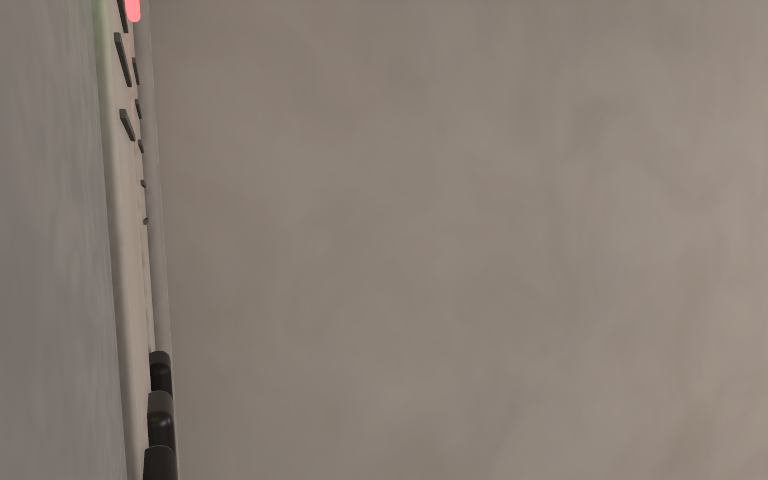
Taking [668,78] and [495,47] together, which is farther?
[668,78]

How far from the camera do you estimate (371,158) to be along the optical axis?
4.442 ft

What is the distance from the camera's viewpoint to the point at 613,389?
1.73 meters

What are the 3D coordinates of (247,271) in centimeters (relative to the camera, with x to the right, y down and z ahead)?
(-32.2, 7.4, 125.1)

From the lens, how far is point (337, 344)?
4.427ft

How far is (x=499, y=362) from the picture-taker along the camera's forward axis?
1547mm

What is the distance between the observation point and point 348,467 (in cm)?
138.2

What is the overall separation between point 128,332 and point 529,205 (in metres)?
1.32

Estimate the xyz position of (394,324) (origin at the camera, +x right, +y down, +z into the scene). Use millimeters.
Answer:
(28, 224, 1408)

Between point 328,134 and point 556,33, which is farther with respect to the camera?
point 556,33

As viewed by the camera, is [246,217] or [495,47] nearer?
[246,217]

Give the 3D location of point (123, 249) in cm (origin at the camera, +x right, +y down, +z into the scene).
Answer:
(-19.2, 0.7, 39.0)

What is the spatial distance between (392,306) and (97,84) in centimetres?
108.9

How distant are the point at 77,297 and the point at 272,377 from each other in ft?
3.64

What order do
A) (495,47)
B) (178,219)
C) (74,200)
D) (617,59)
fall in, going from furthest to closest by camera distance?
(617,59), (495,47), (178,219), (74,200)

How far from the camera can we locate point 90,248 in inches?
11.18

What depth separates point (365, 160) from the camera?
1.35 m

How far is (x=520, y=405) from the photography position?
1586 mm

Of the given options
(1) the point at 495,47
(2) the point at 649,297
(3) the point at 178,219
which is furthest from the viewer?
(2) the point at 649,297

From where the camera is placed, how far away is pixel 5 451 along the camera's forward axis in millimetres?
121

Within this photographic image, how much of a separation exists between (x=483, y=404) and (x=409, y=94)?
0.90 metres

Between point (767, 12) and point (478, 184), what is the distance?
1362 millimetres

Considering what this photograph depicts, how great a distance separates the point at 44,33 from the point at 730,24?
2209 millimetres
